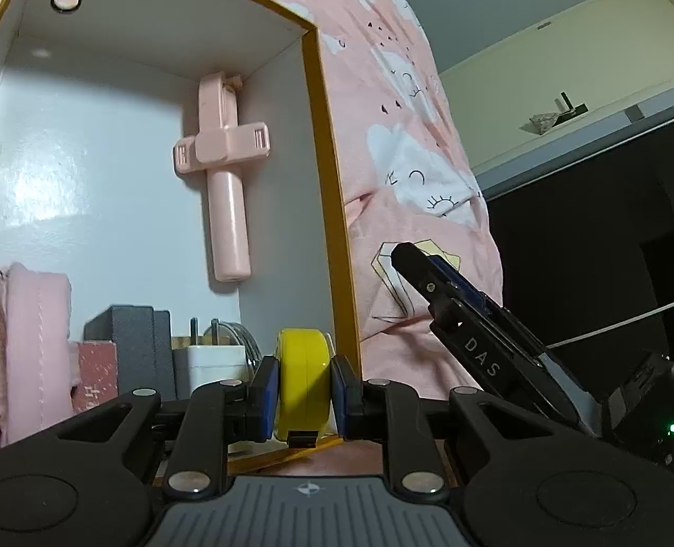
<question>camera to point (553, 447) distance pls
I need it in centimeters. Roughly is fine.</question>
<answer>7 centimeters, roughly.</answer>
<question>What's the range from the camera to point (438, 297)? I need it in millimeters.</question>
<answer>It's roughly 213 millimeters from the lens.</answer>
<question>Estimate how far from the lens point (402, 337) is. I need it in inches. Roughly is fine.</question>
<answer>Looks like 12 inches.</answer>
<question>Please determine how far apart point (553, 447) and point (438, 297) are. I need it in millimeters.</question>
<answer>About 149 millimeters apart.</answer>
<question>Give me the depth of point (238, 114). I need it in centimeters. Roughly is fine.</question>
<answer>The camera is 33 centimeters from point (238, 114).</answer>
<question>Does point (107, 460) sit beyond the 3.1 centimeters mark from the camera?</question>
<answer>Yes.</answer>
